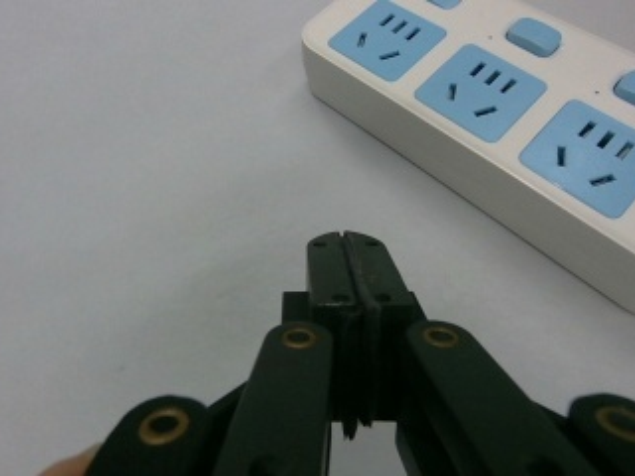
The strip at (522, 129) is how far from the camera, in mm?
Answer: Depth: 145 millimeters.
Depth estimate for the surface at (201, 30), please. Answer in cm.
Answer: It's 22.2 centimeters away.
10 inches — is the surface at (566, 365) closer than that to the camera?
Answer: yes
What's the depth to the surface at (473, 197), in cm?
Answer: The depth is 16.2 centimeters.
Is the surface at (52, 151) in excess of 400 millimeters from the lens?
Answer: no
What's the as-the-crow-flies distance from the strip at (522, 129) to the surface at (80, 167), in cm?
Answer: My estimate is 18.2 centimeters.
